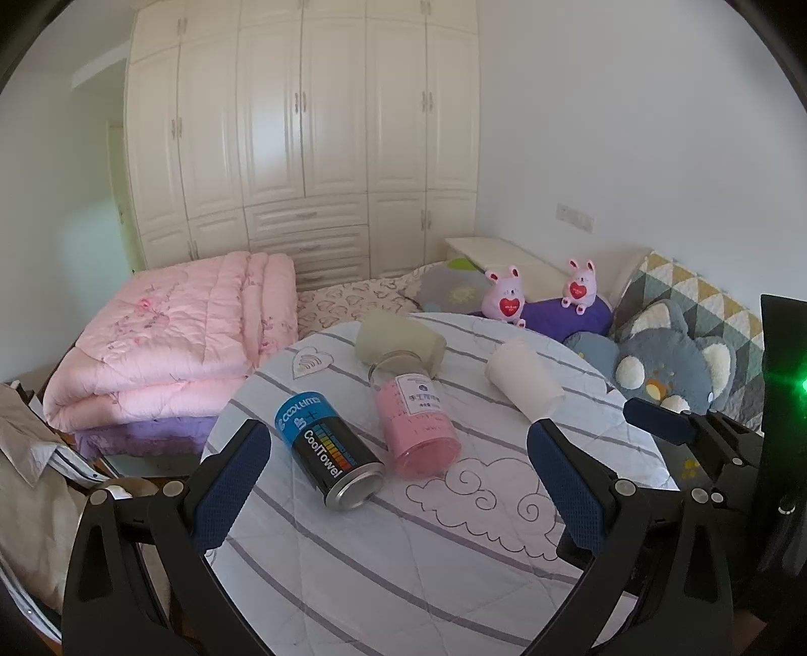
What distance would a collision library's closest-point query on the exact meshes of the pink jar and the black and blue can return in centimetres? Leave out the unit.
1.4
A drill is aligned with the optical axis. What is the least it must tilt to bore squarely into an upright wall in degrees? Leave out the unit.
32
